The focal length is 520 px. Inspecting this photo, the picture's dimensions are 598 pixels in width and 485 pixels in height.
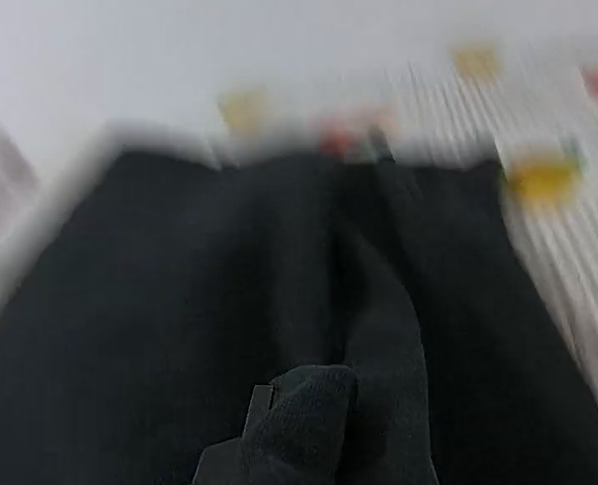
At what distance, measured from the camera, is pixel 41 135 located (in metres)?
0.62

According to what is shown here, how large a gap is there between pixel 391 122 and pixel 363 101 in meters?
0.07

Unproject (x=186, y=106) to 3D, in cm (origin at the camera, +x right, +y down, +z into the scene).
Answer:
(-13.0, -15.7, 57.2)

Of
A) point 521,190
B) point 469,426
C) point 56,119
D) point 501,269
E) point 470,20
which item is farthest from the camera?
point 56,119

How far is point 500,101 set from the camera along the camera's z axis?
393 mm

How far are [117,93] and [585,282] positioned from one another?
1.768 ft

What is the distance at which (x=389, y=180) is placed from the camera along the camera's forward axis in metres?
0.30

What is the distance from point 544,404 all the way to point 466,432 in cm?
3.0

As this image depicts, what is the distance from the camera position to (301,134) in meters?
0.46

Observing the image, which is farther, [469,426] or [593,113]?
[593,113]

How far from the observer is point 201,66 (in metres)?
0.54

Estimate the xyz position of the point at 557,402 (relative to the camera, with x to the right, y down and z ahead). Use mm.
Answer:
(89, 55, 158)

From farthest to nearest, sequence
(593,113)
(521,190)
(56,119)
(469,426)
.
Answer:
(56,119) > (593,113) > (521,190) > (469,426)

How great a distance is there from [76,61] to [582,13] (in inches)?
22.38

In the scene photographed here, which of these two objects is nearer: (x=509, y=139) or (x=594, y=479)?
(x=594, y=479)

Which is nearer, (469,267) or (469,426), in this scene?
(469,426)

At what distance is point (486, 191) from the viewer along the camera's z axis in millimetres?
275

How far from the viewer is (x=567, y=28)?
0.45m

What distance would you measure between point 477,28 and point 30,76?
53.0 centimetres

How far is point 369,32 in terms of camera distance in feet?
1.63

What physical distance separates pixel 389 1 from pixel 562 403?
43.6 centimetres

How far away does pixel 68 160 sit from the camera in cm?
63.7

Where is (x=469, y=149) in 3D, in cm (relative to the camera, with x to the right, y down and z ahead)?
(11.8, -6.5, 34.3)
